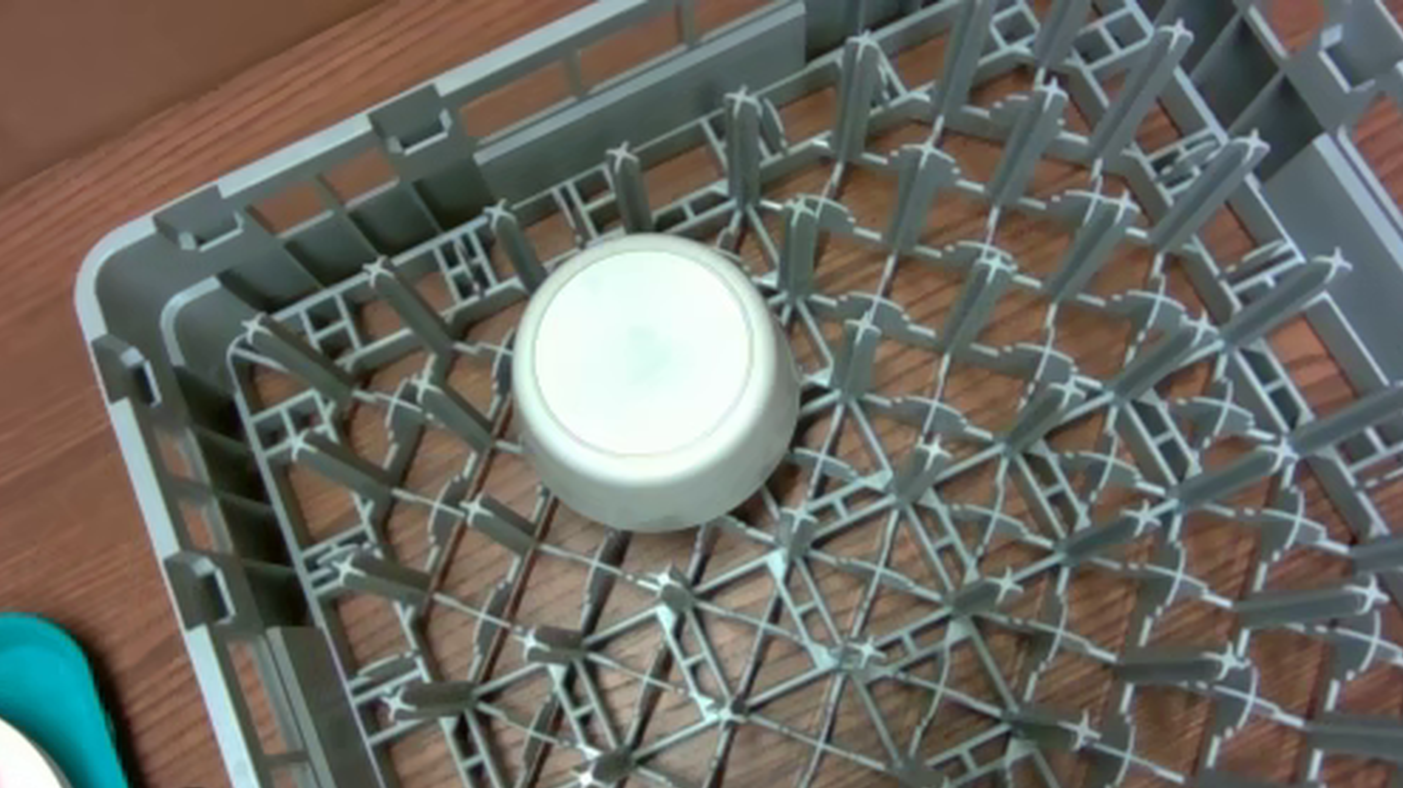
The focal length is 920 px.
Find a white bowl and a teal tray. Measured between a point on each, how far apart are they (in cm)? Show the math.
White bowl: at (656, 372), depth ≈ 33.4 cm
Teal tray: at (7, 664), depth ≈ 43.7 cm
Offset in the image plane ≈ 33.6 cm
Depth offset = 43.7 - 33.4 = 10.3 cm
Distance = √(offset in the image plane² + depth offset²) = √(33.6² + 10.3²) = 35.1 cm
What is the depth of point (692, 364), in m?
0.33
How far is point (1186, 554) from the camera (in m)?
0.38
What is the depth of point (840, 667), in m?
0.39
